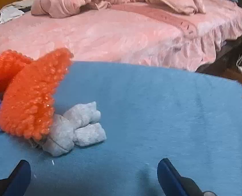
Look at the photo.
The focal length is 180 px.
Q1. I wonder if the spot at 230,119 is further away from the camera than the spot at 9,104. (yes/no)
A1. yes

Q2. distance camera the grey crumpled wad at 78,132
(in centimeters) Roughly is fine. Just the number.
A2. 15

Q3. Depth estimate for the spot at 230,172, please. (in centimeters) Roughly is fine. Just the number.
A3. 13

